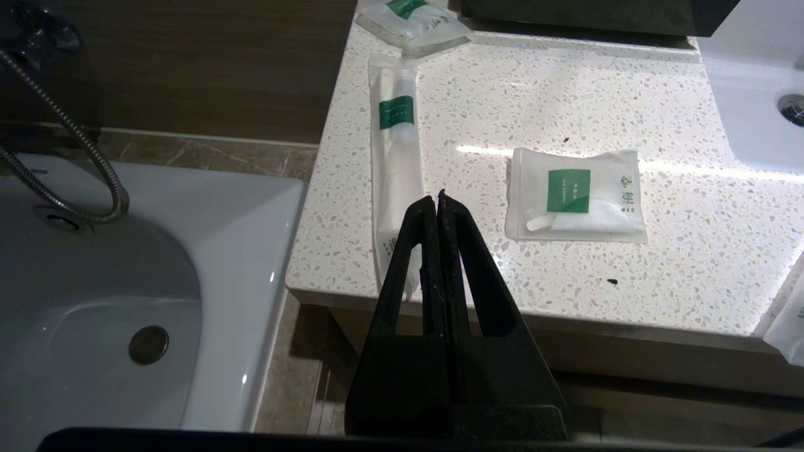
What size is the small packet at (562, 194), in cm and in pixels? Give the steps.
Actual span ≈ 8.6 cm
Edges: (509, 193), (640, 196)
Apparent span = sqrt((640 - 509)^2 + (196 - 193)^2) = 131 px
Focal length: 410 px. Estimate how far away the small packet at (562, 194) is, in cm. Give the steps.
Distance = focal length * actual span / apparent span = 410 * 8.6 / 131 = 26.9 cm
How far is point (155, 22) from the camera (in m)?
0.459
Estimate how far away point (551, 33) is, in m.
0.366
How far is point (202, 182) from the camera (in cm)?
57.3
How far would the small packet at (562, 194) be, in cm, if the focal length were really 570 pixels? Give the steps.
Distance = focal length * actual span / apparent span = 570 * 8.6 / 131 = 37.4 cm
